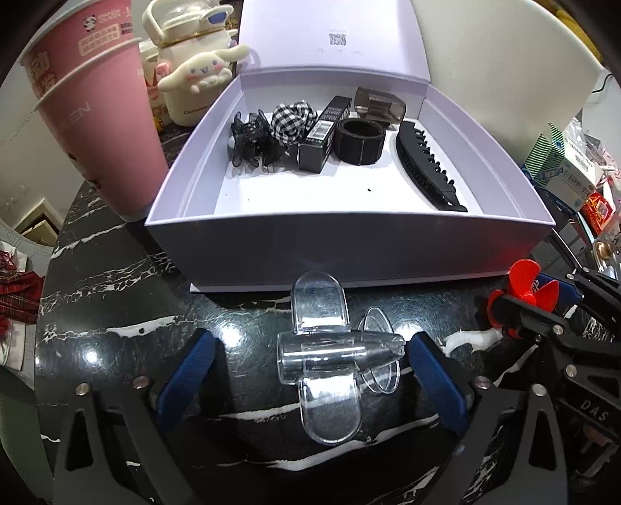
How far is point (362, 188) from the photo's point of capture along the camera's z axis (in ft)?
0.54

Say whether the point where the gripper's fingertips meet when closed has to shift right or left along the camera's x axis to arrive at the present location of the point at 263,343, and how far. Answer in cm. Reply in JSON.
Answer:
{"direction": "left", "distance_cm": 2.3}

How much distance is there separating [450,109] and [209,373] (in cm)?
29.8

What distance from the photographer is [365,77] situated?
7.81 inches

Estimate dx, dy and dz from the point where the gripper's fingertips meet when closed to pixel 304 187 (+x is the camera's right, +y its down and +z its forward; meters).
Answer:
(-0.003, -0.089, 0.034)

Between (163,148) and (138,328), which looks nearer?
(138,328)

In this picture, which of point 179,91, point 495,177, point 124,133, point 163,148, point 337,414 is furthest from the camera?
point 163,148

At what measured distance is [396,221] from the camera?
3.33 inches

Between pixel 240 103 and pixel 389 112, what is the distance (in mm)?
155

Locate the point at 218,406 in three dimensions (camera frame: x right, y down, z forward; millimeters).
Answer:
(-45, 71, 96)

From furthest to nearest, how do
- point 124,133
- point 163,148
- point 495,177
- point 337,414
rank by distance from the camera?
point 163,148, point 495,177, point 124,133, point 337,414

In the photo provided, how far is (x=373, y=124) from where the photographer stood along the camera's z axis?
172 mm

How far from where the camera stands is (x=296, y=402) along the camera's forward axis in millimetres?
99

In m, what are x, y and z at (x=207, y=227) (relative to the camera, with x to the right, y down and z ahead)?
(-0.038, -0.013, 0.082)

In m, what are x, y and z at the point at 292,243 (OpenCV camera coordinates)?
(-0.007, -0.008, 0.094)

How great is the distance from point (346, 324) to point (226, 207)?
113 millimetres

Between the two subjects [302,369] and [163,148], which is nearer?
[302,369]

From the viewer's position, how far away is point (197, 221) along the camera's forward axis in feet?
0.26

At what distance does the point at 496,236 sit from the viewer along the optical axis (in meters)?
0.09

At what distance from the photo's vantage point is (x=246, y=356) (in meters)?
0.11

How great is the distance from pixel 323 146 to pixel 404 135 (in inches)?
3.43

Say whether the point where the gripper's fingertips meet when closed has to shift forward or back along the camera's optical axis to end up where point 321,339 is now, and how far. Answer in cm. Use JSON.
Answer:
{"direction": "back", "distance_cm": 3.9}

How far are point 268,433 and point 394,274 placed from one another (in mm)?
102

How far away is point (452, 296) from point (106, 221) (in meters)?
0.29

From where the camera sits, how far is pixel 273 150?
16.7cm

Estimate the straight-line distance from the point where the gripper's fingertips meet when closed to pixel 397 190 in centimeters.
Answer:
11.8

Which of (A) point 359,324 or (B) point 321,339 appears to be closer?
(B) point 321,339
